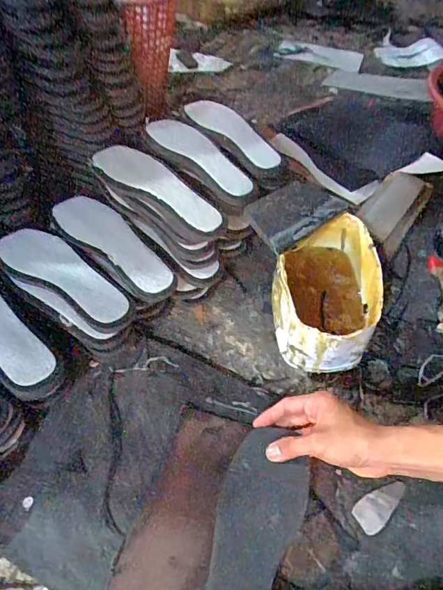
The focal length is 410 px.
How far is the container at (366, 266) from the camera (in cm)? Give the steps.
Opposite edges: (346, 212), (345, 371)
Physical size ≈ 21.9 cm
Size in the image = √((346 − 345)² + (371 − 212)²) = 159 px
Distance from the camera = focal length × physical size ÷ size in the image = 410 × 21.9 ÷ 159 = 56.5 cm
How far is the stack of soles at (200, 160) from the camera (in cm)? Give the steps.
Opposite edges: (149, 122), (248, 203)
Physical size ≈ 20.7 cm
Size in the image = √((248 − 149)² + (203 − 122)²) = 128 px
Distance from the camera = focal length × physical size ÷ size in the image = 410 × 20.7 ÷ 128 = 66.3 cm
